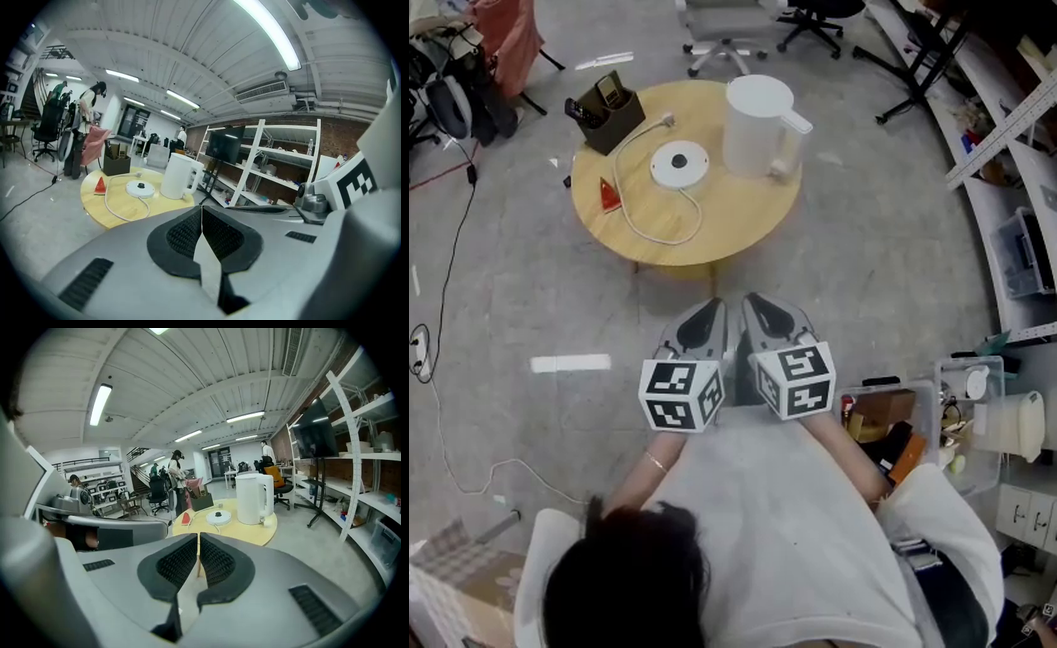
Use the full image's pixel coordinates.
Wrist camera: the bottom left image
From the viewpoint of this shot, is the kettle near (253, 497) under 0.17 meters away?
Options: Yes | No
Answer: No
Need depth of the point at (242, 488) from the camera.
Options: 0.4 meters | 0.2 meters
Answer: 0.4 meters
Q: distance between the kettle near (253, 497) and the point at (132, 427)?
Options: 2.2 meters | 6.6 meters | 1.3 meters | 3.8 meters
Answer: 3.8 meters
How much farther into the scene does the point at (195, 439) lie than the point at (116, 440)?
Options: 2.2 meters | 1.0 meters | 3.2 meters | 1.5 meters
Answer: 2.2 meters
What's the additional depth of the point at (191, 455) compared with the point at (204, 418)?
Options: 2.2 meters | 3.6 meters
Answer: 2.2 meters
